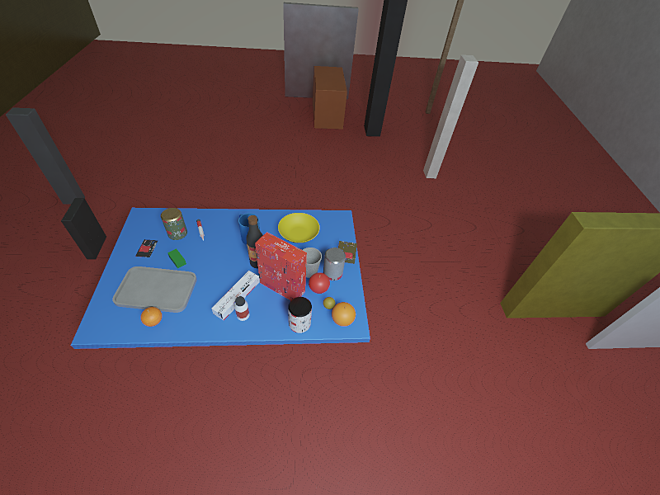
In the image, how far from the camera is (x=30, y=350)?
197.1 cm

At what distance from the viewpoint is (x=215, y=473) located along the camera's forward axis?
165.7 cm

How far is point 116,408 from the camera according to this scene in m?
1.808

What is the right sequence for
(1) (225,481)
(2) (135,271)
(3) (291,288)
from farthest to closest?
(1) (225,481) > (2) (135,271) > (3) (291,288)

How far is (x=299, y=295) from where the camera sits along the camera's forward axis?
1.255 meters

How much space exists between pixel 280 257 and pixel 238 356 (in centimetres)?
115.1

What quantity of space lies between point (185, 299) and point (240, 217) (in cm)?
36.3

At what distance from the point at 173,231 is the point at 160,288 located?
23.2 cm

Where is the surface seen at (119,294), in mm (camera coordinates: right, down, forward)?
(-717, 161, 1220)

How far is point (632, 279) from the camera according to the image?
2.074 metres

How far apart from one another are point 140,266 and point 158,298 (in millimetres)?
173

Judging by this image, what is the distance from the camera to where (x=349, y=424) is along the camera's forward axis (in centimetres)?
184.1

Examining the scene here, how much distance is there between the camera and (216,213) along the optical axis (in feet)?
4.977

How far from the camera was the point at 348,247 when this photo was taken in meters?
1.402

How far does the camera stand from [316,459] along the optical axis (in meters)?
1.727

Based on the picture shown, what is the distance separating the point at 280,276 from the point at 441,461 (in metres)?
1.320

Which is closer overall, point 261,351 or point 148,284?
point 148,284

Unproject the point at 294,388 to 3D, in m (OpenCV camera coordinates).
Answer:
(-0.190, 0.761, 1.941)

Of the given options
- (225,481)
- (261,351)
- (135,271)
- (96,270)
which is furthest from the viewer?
(96,270)

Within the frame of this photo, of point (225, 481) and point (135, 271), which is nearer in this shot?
point (135, 271)

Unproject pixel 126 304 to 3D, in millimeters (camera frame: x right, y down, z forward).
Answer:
(-672, 187, 1185)

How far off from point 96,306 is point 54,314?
1.280 metres
